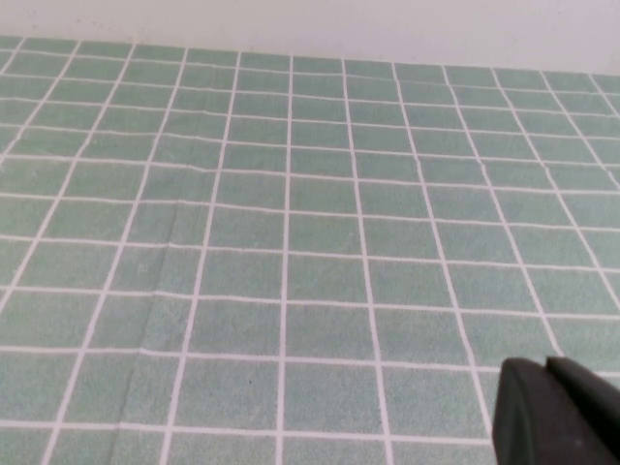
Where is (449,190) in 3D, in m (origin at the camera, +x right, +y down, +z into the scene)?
(0.108, -0.036, 0.431)

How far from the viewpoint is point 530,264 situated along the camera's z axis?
0.377m

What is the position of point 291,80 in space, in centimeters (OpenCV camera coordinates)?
(-1.0, -14.7, 54.1)

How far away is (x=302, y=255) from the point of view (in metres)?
0.365

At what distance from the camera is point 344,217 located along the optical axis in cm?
39.8

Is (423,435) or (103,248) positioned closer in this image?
(423,435)

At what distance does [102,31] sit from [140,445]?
1.426 feet

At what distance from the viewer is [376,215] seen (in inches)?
15.85

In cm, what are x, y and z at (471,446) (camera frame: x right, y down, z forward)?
(7.9, 9.7, 27.7)

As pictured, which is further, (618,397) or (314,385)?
(314,385)

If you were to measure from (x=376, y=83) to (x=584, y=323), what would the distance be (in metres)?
0.300

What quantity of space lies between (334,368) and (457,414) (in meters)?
0.064

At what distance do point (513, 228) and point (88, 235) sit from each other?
11.00 inches

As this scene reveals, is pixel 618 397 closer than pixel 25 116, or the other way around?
pixel 618 397

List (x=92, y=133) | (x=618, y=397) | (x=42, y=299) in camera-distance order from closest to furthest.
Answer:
1. (x=618, y=397)
2. (x=42, y=299)
3. (x=92, y=133)

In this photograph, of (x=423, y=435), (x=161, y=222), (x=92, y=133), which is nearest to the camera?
(x=423, y=435)

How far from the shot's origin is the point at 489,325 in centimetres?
33.5

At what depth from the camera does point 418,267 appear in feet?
1.201

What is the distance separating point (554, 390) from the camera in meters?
0.097

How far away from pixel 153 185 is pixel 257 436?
0.670ft

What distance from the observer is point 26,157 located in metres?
0.418

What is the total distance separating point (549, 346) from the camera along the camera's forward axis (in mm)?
327

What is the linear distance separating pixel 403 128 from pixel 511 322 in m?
0.212
